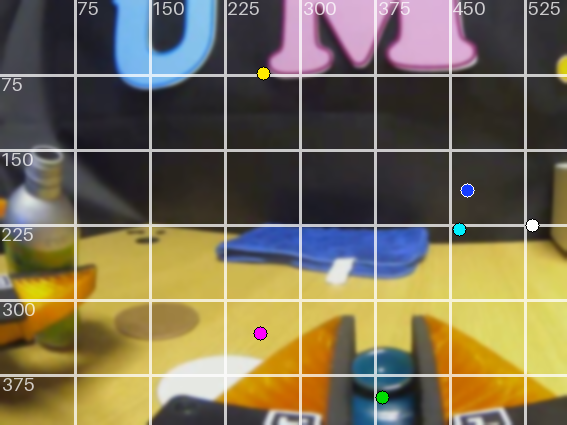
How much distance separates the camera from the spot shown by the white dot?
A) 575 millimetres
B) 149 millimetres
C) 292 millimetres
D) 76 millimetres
A
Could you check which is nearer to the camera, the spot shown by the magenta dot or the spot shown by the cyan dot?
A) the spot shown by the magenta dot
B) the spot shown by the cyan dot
A
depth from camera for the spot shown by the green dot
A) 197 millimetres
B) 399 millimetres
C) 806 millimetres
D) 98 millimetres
D
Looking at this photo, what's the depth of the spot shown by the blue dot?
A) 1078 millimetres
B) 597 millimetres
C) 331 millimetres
B
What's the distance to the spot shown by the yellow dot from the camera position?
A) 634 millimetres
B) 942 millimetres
A
